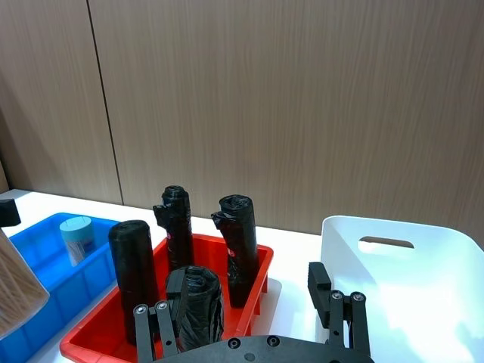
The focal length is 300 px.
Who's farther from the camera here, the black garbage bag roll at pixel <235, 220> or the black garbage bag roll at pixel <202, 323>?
The black garbage bag roll at pixel <235, 220> is the more distant one.
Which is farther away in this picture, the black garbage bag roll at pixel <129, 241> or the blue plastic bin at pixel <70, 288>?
Probably the blue plastic bin.
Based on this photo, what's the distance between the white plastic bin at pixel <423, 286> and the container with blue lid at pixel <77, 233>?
It comes to 55.2cm.
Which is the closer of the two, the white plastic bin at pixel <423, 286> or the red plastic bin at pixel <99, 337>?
It looks like the red plastic bin is nearer.
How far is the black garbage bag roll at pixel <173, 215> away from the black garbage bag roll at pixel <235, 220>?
Approximately 10.2cm.
